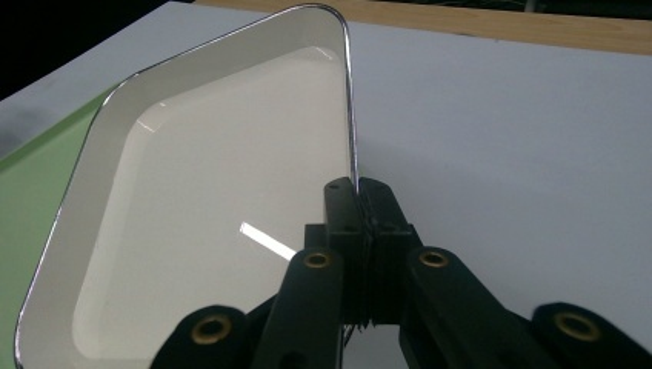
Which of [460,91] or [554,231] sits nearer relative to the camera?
[554,231]

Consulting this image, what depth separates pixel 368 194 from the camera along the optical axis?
96 mm

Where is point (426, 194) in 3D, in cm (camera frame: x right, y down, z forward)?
(7.2, 0.7, 23.6)

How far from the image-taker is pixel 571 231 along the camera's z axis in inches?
7.85

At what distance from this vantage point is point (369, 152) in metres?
0.275

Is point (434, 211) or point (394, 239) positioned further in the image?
point (434, 211)

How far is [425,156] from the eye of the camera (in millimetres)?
260

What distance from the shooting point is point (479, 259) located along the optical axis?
0.200 m

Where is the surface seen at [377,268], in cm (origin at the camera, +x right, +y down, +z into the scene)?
(1.2, 1.9, 7.7)

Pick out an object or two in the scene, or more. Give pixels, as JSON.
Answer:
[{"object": "plate", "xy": [199, 223]}]

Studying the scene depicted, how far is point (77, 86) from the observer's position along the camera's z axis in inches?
18.99

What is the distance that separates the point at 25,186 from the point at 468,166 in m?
0.432

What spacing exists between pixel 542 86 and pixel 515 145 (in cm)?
7.5

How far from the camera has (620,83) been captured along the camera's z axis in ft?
0.865

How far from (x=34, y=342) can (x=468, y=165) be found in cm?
26.3

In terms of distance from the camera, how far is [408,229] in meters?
0.078

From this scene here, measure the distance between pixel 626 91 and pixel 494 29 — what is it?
0.166 m

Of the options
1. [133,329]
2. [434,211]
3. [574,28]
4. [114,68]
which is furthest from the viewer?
[114,68]
